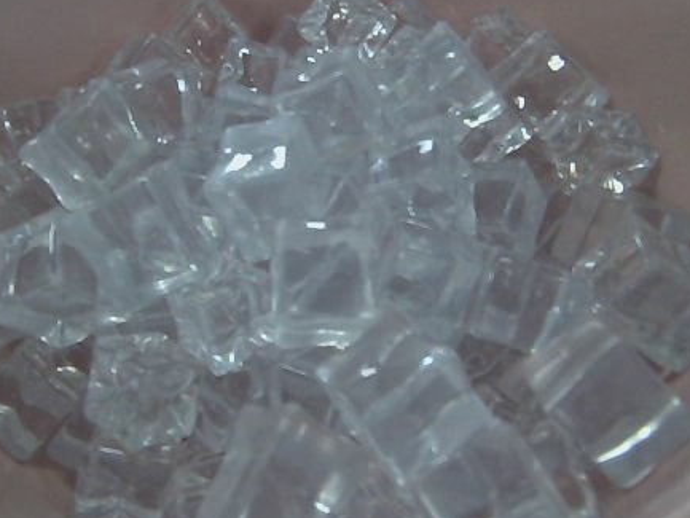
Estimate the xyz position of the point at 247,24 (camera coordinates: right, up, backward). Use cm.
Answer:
(-3.0, 7.2, -22.4)

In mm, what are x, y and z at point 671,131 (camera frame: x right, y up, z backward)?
(81, 32, -191)

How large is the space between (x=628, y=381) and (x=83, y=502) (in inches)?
4.31

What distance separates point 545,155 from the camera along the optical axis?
200mm

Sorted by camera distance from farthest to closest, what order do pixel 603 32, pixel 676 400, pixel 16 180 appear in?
1. pixel 603 32
2. pixel 16 180
3. pixel 676 400

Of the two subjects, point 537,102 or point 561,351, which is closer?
point 561,351

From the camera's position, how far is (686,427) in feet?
0.446

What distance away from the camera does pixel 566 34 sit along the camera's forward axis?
0.210m

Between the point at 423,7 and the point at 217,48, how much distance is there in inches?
2.47

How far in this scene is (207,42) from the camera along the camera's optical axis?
0.213m

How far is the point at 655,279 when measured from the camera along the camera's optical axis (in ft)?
0.519

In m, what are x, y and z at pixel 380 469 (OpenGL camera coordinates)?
(0.007, -0.040, -0.142)

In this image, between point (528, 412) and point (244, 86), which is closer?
point (528, 412)

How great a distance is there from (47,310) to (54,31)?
0.277 ft

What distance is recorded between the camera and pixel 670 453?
0.136 m

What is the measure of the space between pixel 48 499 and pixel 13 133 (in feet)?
0.298

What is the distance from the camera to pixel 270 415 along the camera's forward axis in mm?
146

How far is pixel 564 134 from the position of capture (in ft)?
0.655

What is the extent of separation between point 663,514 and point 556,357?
1.56 inches

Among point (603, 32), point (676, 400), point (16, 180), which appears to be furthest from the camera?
point (603, 32)

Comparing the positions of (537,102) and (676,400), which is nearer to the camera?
(676,400)

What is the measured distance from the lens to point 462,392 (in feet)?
0.462
